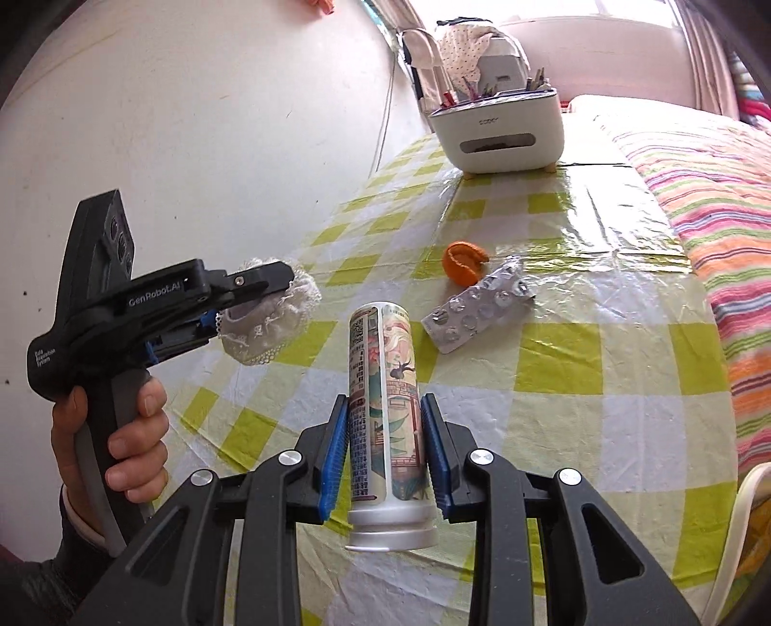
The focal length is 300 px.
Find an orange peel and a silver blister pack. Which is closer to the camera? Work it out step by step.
Orange peel: pixel (461, 259), depth ≈ 23.8 cm
Silver blister pack: pixel (504, 292), depth ≈ 19.7 cm
Compare the depths: 19.7 < 23.8
Answer: silver blister pack
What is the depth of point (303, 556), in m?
0.13
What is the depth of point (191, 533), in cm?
4.4
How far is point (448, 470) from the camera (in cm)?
7.6
